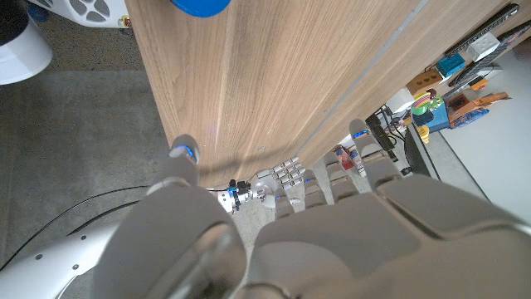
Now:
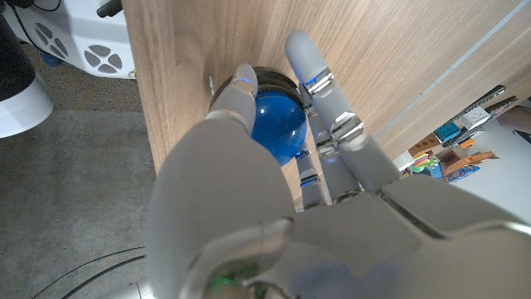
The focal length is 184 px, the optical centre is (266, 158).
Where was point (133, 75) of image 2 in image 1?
[122, 24]
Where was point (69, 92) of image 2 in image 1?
[63, 51]
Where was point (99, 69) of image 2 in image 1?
[88, 17]
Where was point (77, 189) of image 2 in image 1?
[92, 147]
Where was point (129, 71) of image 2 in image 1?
[118, 19]
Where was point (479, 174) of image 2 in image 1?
[489, 118]
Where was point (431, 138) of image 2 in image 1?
[434, 74]
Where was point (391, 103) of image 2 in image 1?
[380, 23]
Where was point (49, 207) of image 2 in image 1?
[70, 162]
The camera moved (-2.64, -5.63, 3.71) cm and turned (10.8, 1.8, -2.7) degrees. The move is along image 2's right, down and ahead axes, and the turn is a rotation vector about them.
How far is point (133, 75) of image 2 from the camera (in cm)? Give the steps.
Match in image 1: (122, 24)
Lens distortion: small, but non-square pixels can throw off triangulation
Depth by eye ≈ 67.3 cm
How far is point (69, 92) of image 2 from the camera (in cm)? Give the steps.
Match in image 1: (63, 51)
Lens distortion: small, but non-square pixels can throw off triangulation
Depth by eye ≈ 97.7 cm
